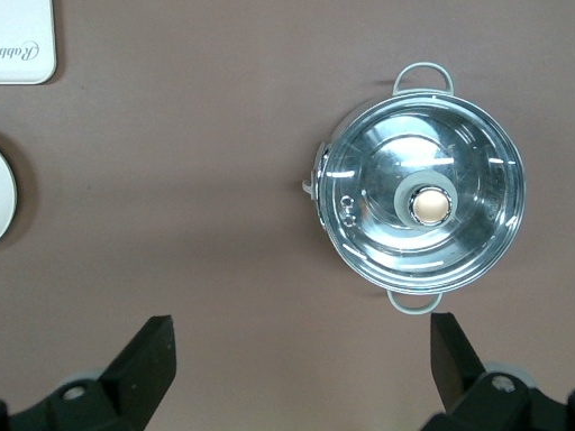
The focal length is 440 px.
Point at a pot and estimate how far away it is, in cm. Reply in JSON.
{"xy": [417, 189], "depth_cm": 46.8}
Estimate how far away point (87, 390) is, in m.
0.105
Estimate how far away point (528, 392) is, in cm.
10.1
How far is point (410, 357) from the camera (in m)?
0.672
